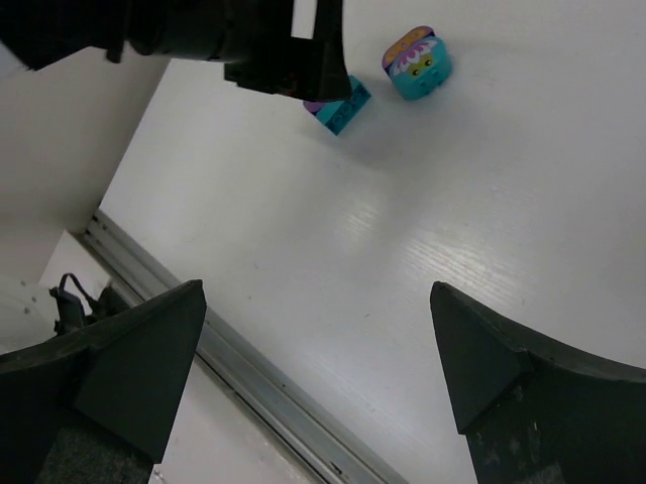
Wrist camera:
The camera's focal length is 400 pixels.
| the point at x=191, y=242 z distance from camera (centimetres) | 57.0 |
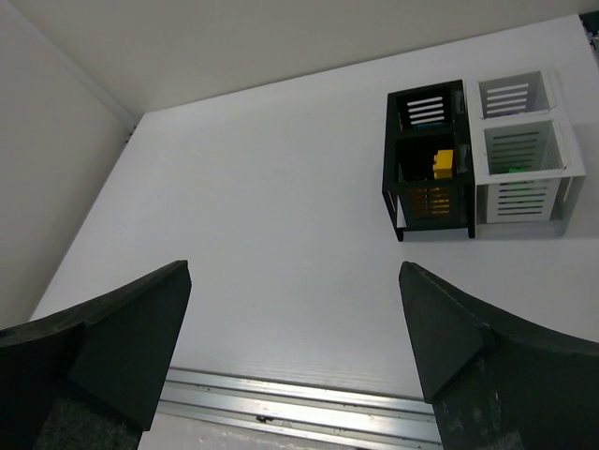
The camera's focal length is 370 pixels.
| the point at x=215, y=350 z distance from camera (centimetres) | 57.9 |
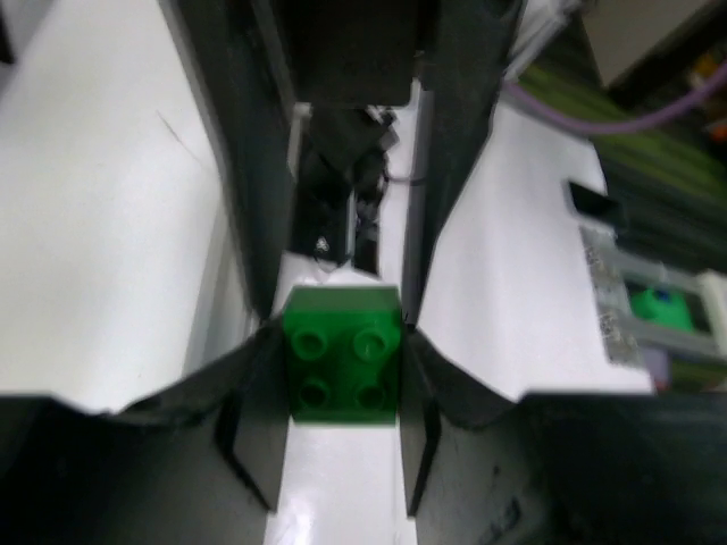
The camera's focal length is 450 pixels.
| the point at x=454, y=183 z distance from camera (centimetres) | 10.6 |
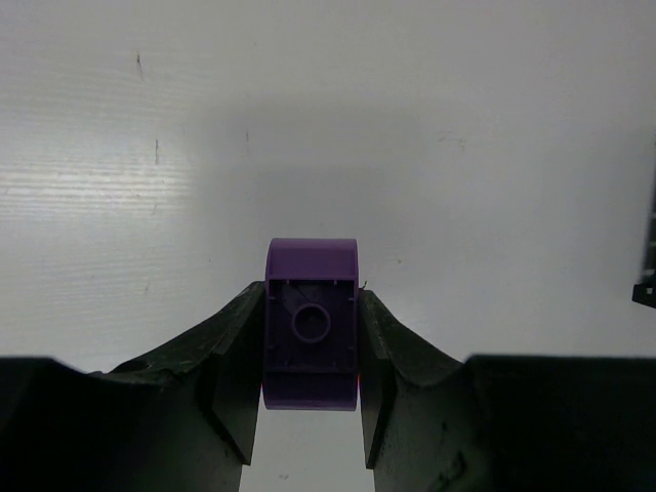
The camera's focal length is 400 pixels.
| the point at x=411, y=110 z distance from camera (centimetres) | 33.0 |
